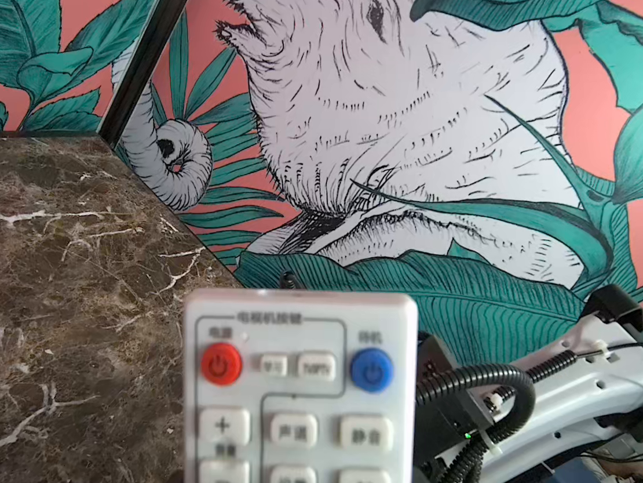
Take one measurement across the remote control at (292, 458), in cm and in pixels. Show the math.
True size ≈ 4.6 cm
Edges: (185, 458), (411, 458)
Size in pixels = 411 − 185 = 226 px
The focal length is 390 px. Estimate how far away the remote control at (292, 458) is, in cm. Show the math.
Distance = focal length × true size / size in pixels = 390 × 4.6 / 226 = 7.9 cm
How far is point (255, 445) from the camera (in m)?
0.078
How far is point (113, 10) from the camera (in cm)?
65.4
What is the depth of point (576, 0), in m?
0.526
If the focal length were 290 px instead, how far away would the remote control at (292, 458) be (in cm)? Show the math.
Distance = focal length × true size / size in pixels = 290 × 4.6 / 226 = 5.9 cm
